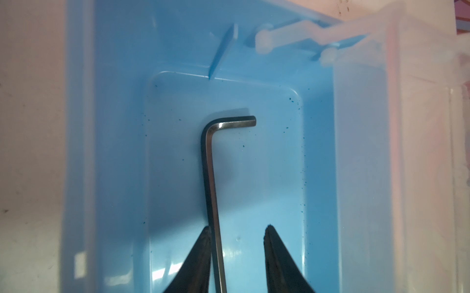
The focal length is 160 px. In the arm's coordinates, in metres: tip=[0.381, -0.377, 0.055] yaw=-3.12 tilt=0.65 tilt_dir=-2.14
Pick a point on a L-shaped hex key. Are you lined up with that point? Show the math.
L-shaped hex key: at (212, 177)
Spot straight below the gripper: (216, 216)
Error right in the picture: about -0.004 m
Error up in the picture: about 0.028 m
Picture right, in the arm's axes = (cos(yaw), sin(yaw)) = (cos(-3.12), sin(-3.12)) = (-1.000, -0.022)
Picture up, in the arm's axes = (-sin(yaw), cos(yaw)) = (0.022, -1.000)
Move = error right * picture right + error up * picture up = -0.004 * (-1.000, -0.022) + 0.028 * (0.022, -1.000) = (0.005, -0.028) m
Target = tip + move = (0.381, -0.377) + (0.005, -0.028) = (0.386, -0.405) m
Distance to move = sqrt(0.005^2 + (-0.028)^2) = 0.028 m
Lined up (within 0.02 m)? 0.028 >= 0.02, so no
